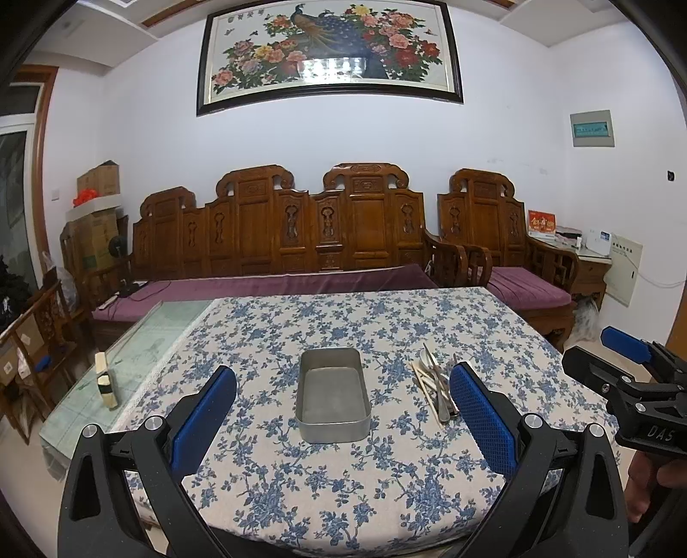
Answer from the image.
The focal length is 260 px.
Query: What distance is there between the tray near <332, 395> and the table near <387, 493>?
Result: 0.23m
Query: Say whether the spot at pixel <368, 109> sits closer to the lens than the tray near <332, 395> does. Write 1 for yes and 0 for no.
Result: 0
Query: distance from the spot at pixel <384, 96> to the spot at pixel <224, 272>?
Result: 1.54m
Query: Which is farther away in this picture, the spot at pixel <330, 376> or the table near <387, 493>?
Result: The spot at pixel <330, 376>
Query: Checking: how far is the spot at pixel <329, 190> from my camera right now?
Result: 1.52m
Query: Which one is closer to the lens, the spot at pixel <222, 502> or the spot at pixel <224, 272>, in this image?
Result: The spot at pixel <222, 502>
